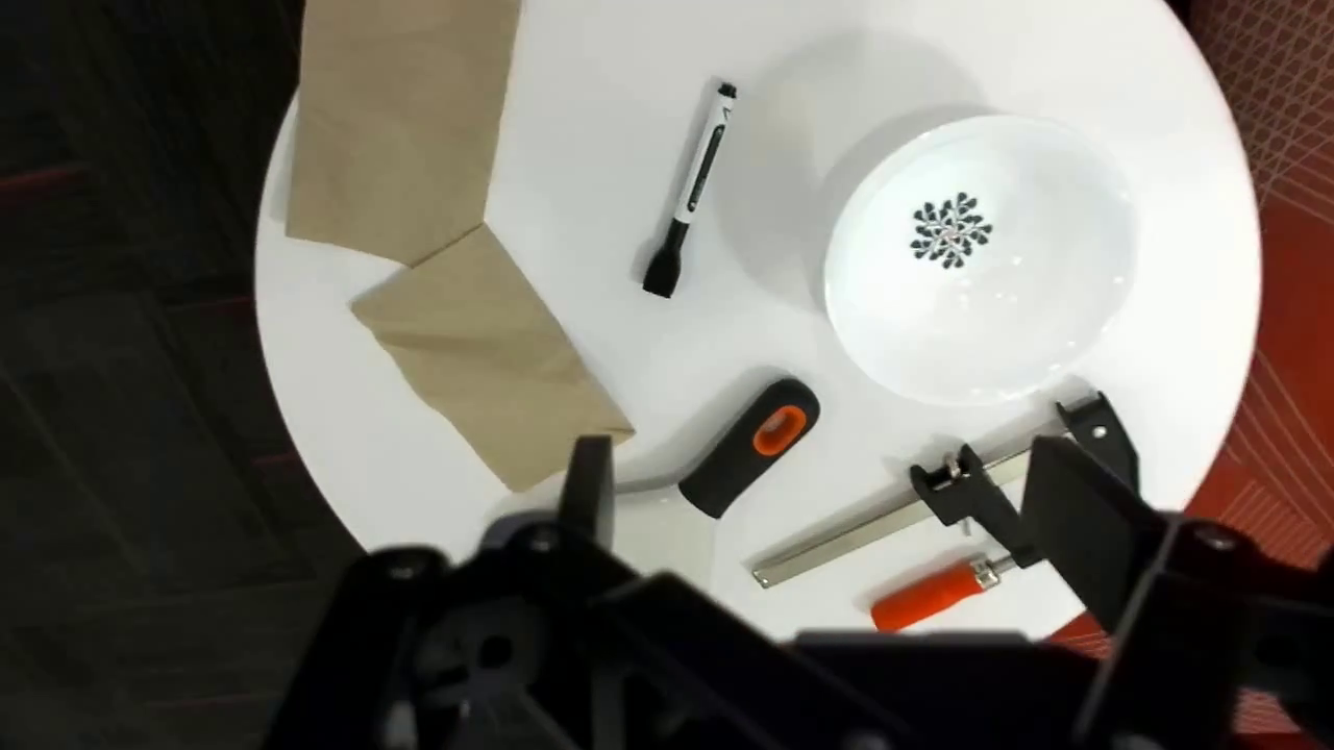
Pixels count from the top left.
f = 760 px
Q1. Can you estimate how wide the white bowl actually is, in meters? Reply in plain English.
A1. Approximately 0.143 metres.

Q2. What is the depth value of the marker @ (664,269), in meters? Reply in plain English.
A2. About 0.433 metres.

